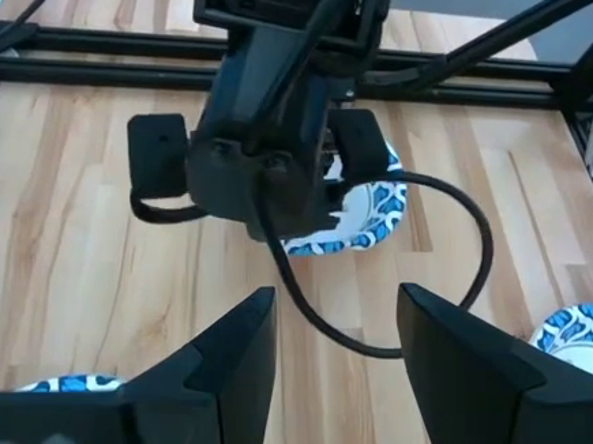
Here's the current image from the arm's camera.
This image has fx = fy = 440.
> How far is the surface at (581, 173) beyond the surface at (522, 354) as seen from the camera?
48.8 cm
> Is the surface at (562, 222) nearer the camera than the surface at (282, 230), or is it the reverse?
the surface at (282, 230)
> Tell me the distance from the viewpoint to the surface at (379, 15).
19.1 cm
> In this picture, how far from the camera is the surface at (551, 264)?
48.1 cm
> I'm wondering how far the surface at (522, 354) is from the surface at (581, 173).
59.2 cm
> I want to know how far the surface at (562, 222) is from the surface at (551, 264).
6.4 cm
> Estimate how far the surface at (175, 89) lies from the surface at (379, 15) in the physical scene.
40.4 cm
